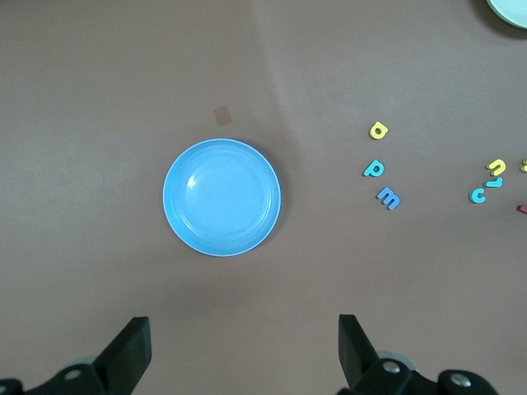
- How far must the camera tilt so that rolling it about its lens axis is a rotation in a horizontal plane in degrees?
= 6
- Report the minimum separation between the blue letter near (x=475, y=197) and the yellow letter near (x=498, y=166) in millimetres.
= 27
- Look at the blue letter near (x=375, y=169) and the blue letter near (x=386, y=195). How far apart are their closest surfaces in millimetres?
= 23
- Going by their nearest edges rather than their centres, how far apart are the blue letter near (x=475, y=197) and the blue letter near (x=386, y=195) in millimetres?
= 120
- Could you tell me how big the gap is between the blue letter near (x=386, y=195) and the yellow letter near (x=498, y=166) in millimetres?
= 154
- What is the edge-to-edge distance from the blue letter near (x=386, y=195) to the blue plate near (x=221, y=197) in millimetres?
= 168
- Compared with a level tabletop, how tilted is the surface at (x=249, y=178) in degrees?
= 3
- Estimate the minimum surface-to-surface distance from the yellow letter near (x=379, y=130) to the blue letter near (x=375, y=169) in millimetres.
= 36
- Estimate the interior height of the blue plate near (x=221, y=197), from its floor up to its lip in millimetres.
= 16
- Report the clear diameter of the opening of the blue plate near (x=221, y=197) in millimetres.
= 186
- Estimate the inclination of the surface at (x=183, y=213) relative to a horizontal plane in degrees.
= 20
